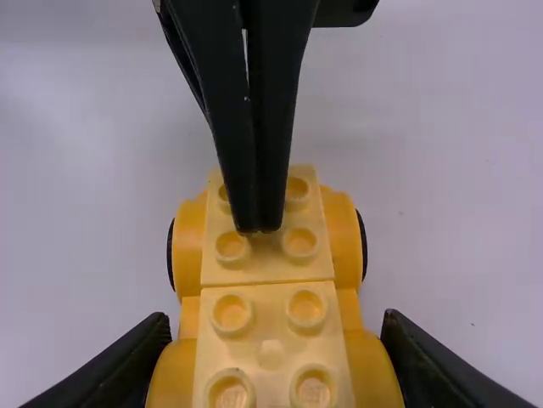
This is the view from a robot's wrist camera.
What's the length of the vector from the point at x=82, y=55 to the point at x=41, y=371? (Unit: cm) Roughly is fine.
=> 21 centimetres.
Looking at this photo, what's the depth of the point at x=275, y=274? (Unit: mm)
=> 77 millimetres.
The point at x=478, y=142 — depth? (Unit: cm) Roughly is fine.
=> 17 centimetres.
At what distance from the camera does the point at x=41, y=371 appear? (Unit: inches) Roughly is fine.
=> 4 inches.
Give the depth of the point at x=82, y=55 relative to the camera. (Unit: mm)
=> 228 millimetres.
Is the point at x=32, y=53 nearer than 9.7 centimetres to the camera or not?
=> Nope.
